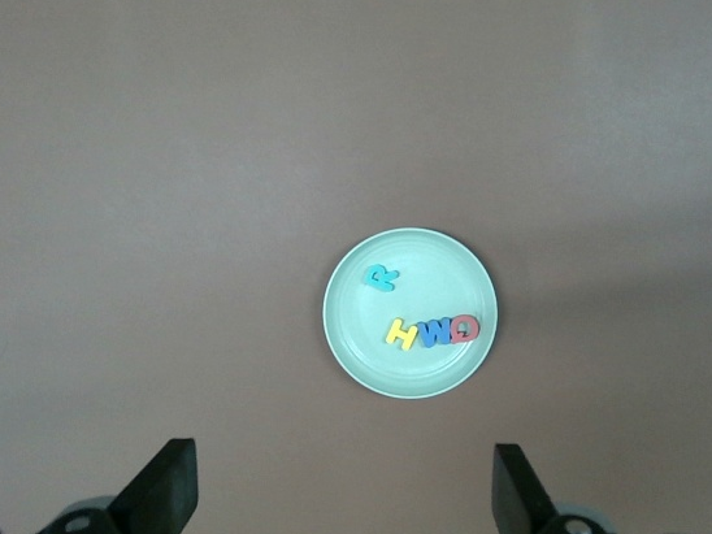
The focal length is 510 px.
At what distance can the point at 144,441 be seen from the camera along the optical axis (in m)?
0.649

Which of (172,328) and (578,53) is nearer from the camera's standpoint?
(578,53)

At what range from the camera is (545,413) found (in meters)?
0.597

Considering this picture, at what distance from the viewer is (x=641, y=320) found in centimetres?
57.5

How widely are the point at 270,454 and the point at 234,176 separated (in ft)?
1.140

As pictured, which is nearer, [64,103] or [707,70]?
[707,70]

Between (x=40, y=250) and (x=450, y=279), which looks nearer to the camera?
(x=450, y=279)

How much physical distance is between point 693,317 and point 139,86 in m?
0.705

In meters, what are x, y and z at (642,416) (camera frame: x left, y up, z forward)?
(-0.347, -0.181, 0.586)

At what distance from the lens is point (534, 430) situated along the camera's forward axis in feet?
1.970

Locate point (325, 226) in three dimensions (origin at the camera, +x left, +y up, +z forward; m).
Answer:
(0.035, 0.047, 0.599)

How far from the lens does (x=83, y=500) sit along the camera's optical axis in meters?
0.663

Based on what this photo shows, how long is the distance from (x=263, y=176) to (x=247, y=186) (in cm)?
2.2

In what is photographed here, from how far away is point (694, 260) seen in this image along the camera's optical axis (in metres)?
0.563

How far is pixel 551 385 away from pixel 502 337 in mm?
85

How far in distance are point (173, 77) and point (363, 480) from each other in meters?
0.538

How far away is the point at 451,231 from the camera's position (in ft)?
1.923

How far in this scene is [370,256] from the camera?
1.941ft

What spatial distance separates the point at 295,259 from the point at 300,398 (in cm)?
17.3

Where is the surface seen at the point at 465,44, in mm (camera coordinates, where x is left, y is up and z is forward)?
(-123, 249, 563)

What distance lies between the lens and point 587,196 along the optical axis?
56.7 cm
